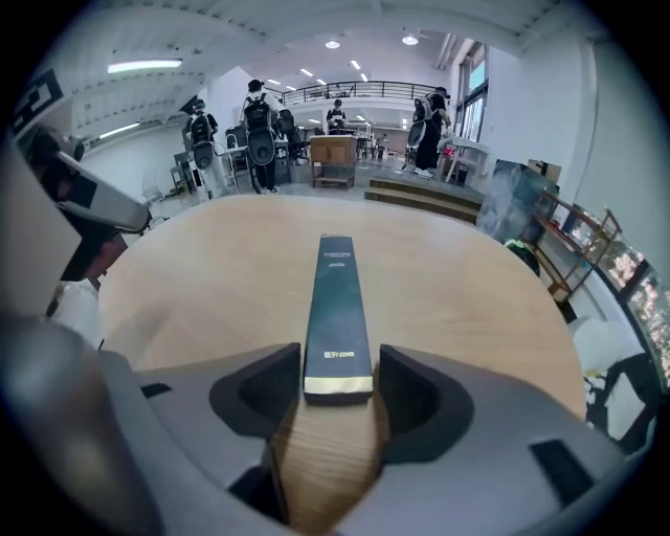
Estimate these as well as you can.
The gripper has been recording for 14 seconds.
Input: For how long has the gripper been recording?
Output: It has been recording for 14 seconds.
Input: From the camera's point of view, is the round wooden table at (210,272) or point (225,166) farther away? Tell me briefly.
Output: Point (225,166) is the farther one.
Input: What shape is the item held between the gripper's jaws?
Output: A long, slim rectangular box
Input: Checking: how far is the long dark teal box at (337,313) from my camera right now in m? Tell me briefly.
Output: About 0.107 metres from the camera.
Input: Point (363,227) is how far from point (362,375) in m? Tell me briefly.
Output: Just about 0.237 metres.
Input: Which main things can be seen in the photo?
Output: Table, box, gripper jaws, people, railing, shelf, windows
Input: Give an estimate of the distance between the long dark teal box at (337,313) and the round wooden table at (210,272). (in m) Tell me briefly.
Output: Best guess: 0.192 metres.
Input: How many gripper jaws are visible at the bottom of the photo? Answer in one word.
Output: Two
